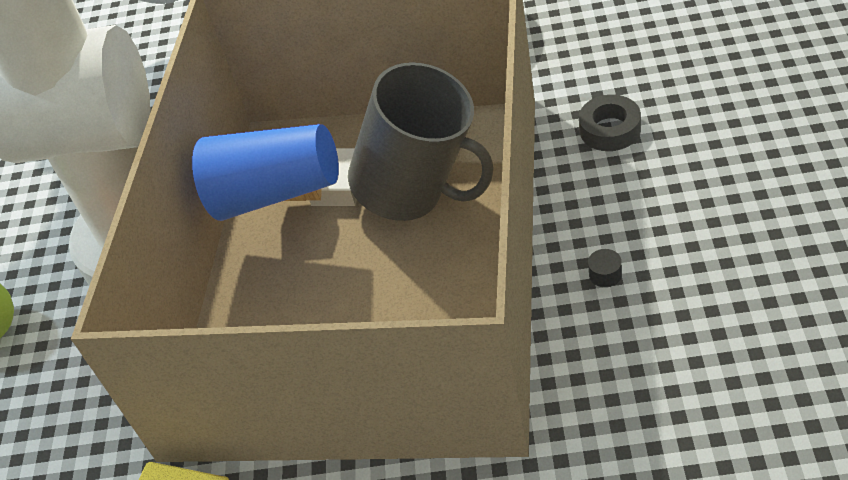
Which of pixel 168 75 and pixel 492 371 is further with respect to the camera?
pixel 168 75

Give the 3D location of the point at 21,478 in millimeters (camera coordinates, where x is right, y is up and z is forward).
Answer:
(-328, -195, 886)

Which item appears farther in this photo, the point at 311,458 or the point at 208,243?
the point at 208,243

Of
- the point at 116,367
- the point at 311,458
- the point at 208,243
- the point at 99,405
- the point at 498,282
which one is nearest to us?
the point at 498,282

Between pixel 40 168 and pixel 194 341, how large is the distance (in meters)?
0.491

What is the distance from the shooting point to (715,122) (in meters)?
1.020

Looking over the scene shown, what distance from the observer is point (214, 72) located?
1032mm

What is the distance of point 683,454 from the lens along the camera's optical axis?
802mm

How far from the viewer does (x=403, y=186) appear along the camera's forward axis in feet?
3.095

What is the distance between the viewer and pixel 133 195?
0.845 metres

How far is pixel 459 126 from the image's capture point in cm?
95.8

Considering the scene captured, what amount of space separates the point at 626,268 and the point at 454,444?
0.225 m

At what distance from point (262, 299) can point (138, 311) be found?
0.474 feet

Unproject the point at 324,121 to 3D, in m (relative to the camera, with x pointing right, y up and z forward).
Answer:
(-0.102, 0.121, 1.108)

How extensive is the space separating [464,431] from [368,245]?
244mm

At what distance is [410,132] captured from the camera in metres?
1.013

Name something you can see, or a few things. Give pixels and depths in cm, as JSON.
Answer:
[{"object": "mug", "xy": [404, 160], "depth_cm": 91.7}, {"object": "cup", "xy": [262, 168], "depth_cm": 90.8}]

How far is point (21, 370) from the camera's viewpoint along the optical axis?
96.2 centimetres
